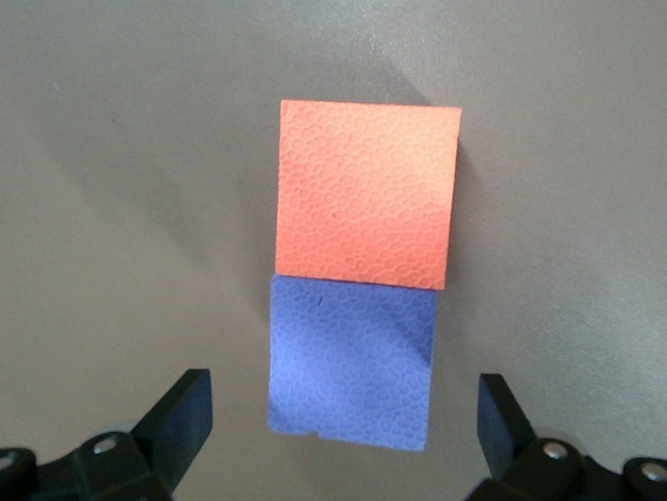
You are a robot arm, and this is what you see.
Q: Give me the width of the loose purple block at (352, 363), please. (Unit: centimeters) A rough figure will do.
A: 6
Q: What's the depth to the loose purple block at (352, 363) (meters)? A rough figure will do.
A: 0.16
